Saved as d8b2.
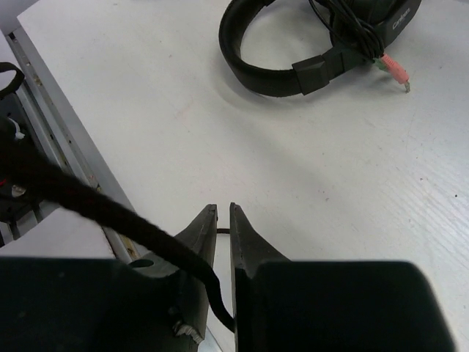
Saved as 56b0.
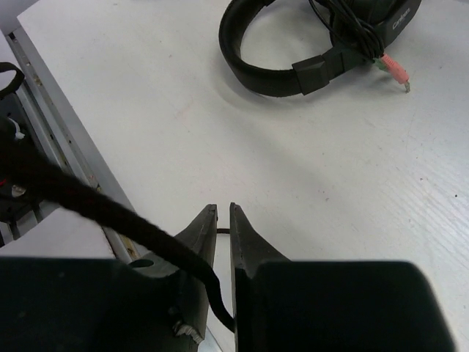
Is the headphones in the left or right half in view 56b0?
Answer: right
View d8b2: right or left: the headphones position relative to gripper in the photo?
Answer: right
